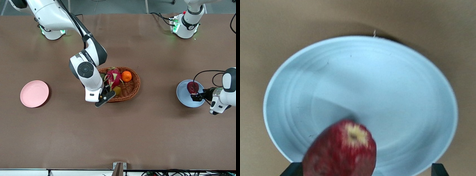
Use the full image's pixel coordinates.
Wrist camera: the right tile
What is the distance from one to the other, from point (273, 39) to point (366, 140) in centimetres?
13.1

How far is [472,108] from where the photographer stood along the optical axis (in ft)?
0.794

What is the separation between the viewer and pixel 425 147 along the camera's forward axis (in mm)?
256

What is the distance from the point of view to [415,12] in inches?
7.65

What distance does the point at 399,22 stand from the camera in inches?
7.86

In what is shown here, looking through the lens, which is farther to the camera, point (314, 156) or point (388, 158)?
point (388, 158)

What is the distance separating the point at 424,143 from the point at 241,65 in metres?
0.220

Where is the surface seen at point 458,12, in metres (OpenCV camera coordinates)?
(0.091, -0.069, 0.191)

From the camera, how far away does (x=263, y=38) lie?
8.59 inches

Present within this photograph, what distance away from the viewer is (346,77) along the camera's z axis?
229mm

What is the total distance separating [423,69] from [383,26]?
0.056 metres

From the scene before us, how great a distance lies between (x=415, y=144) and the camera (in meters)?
0.262

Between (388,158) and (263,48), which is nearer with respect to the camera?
(263,48)

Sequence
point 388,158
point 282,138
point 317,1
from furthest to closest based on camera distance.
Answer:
point 388,158 > point 282,138 > point 317,1

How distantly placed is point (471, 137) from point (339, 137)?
0.177 m

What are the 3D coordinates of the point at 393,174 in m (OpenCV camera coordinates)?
(0.046, 0.113, 0.274)

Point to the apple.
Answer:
(340, 159)

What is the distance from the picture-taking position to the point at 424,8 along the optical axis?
0.192 m

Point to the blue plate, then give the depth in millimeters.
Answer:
(424,97), 232 millimeters
